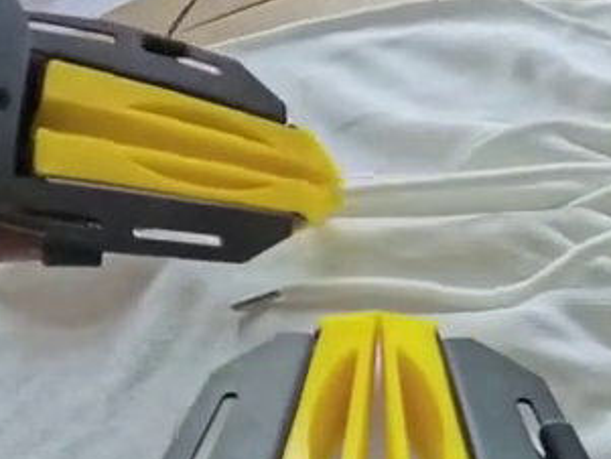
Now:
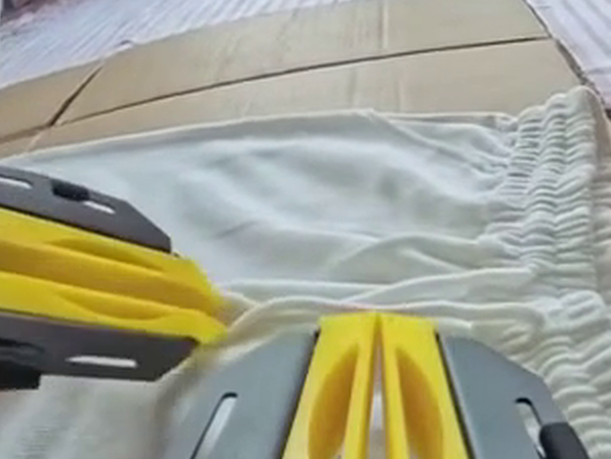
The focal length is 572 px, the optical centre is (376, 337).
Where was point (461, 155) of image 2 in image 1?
[606, 32]
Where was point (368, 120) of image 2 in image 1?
[499, 0]
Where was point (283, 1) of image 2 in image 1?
out of view
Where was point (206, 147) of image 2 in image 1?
[326, 40]
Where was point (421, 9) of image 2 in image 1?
out of view
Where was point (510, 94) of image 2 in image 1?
out of view
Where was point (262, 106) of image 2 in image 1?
out of view
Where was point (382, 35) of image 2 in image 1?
out of view
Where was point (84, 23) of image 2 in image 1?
out of view
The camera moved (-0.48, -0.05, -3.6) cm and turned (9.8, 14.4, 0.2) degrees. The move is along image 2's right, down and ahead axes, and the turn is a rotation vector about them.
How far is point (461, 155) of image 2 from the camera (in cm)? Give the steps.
In image 1: (606, 32)
Lens distortion: too large to triangulate
Depth by eye ≈ 44.3 cm
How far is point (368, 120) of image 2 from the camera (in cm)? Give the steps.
In image 1: (499, 0)
Lens distortion: too large to triangulate
Depth by eye ≈ 51.6 cm
